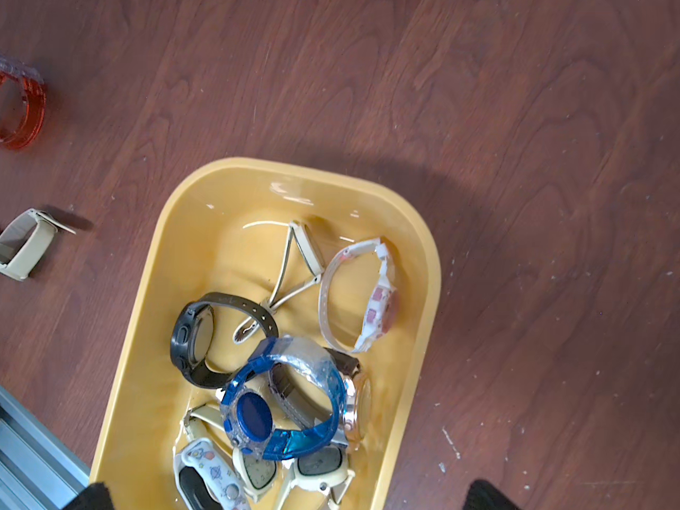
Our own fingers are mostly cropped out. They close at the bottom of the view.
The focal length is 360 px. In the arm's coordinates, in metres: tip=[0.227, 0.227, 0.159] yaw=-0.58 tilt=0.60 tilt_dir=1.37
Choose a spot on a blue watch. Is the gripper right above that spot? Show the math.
Blue watch: at (282, 401)
Where the gripper would land: (341, 416)
Gap right in the image ≈ -0.039 m
Gap up in the image ≈ 0.004 m
Image right, in the arm's axes = (cos(yaw), sin(yaw)) = (cos(-0.58), sin(-0.58)) = (0.836, -0.548)
Image up, in the arm's axes = (-sin(yaw), cos(yaw)) = (0.548, 0.836)
Move = gap right × image right + gap up × image up = -0.039 × (0.836, -0.548) + 0.004 × (0.548, 0.836) = (-0.030, 0.025) m
New position = tip + move = (0.227, 0.227) + (-0.030, 0.025) = (0.197, 0.252) m
Distance to move = √((-0.030)² + 0.025²) = 0.039 m
Lined up (within 0.02 m)? 0.039 ≥ 0.02, so no
